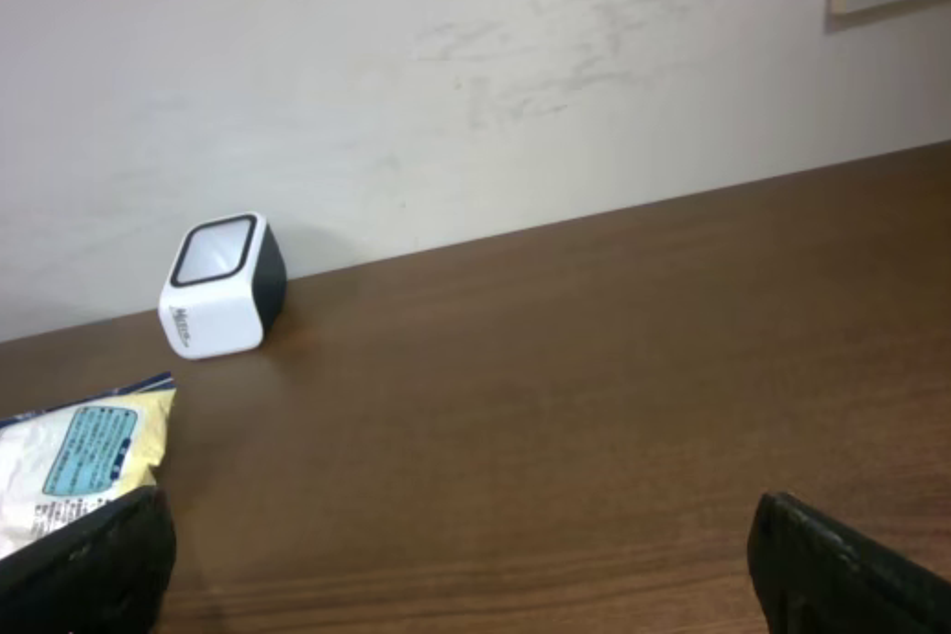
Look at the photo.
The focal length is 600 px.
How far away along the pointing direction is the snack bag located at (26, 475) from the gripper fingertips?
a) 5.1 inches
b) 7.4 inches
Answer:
b) 7.4 inches
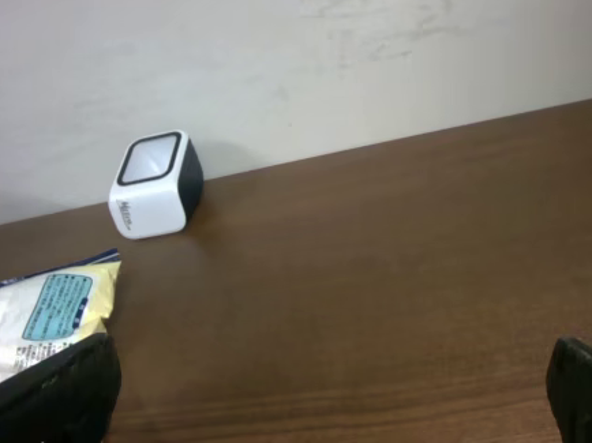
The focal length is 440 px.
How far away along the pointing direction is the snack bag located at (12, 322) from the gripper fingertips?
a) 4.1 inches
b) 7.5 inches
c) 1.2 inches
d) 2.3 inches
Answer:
b) 7.5 inches
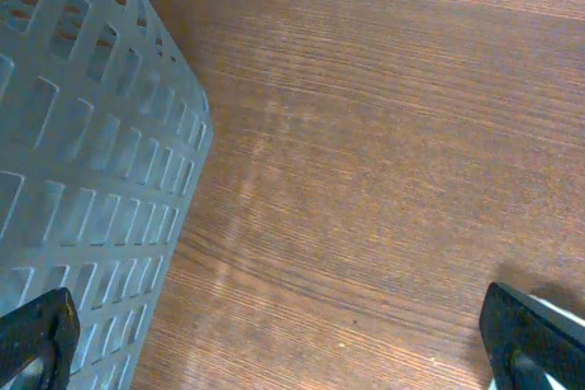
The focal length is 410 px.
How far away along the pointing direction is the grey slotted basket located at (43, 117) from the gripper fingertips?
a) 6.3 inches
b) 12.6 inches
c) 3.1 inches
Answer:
c) 3.1 inches
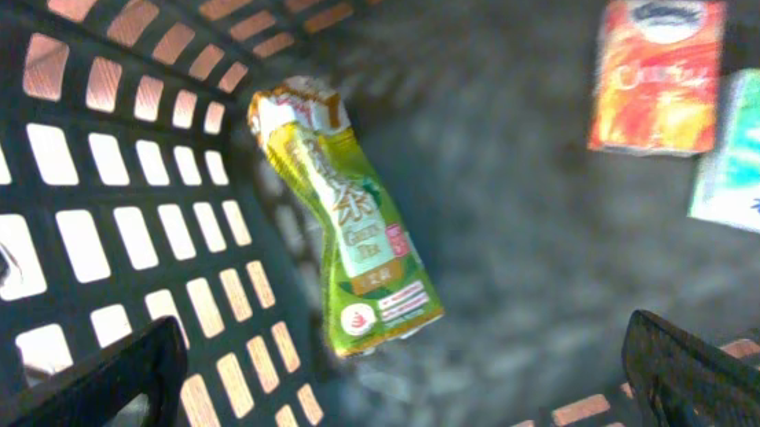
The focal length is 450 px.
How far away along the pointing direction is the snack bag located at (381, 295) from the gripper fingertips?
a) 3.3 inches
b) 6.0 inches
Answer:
a) 3.3 inches
